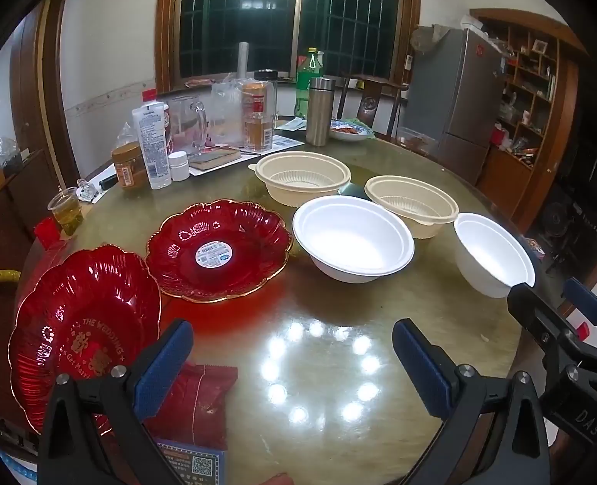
Q: What's the camera-distance offset of the steel flask at (318,111) beyond the red packet at (203,398)? Give it in cm.
A: 39.3
Q: Which one is closer up, the surface at (438,238) or the surface at (480,319)?
A: surface at (480,319)
Q: How far does the camera sit from the surface at (384,168)? Give it in cm.
A: 58.3
Q: How far back from the lens is the surface at (291,406)? Give it in cm.
A: 17.5
Q: What's the distance to the surface at (444,121) from the camera position? Give it in cm.
A: 118.8
Q: The surface at (126,106) is how far from the camera? Give it in cm.
A: 109.7
Q: What's the range from the camera to the surface at (231,360)? Give it in cm.
A: 20.1
